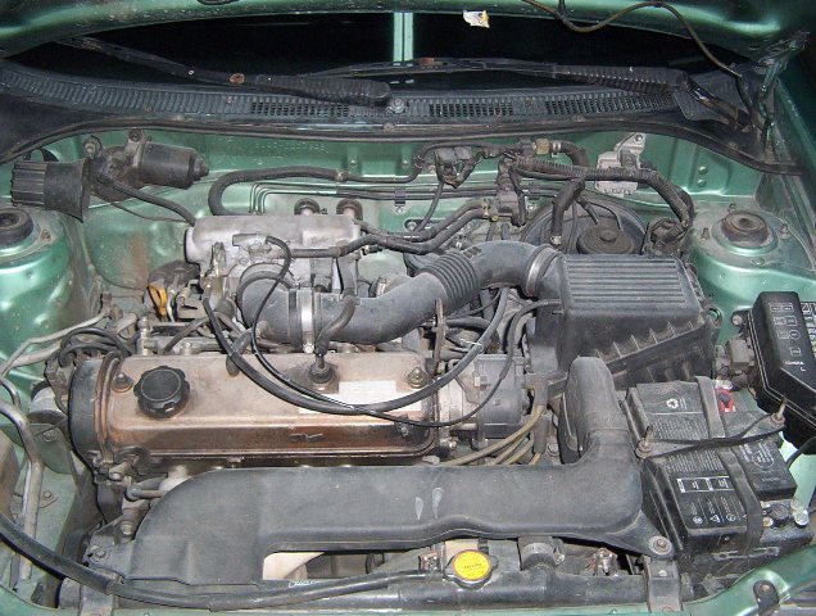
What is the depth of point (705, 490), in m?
1.01
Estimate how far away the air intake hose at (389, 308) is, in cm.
118.5
